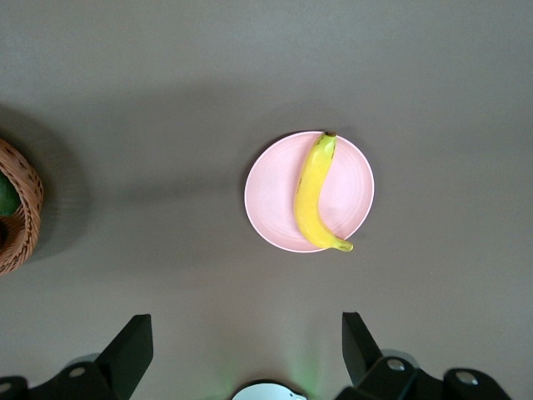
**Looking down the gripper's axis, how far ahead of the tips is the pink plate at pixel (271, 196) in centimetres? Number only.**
34.3

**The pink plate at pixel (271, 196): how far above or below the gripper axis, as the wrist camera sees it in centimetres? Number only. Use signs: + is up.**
2.8

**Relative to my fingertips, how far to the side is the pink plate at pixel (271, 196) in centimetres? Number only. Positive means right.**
1.8

